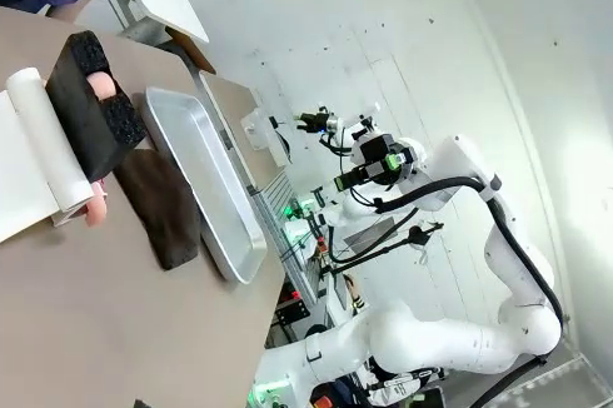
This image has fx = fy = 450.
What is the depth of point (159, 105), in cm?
75.5
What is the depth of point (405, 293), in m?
3.83
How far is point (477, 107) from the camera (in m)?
3.23
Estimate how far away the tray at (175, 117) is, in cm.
79.6
